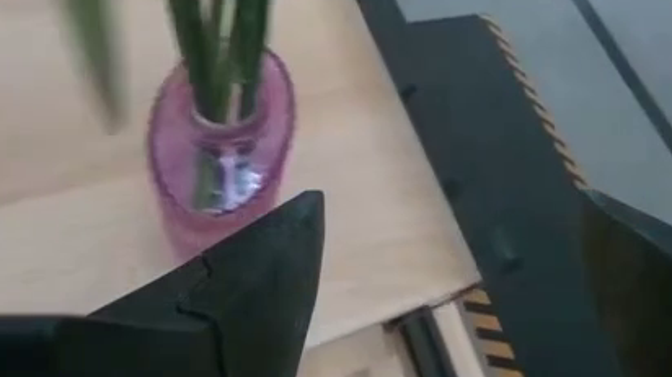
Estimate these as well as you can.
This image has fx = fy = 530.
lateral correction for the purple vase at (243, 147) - 5.8 cm left
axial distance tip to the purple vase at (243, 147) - 5.2 cm
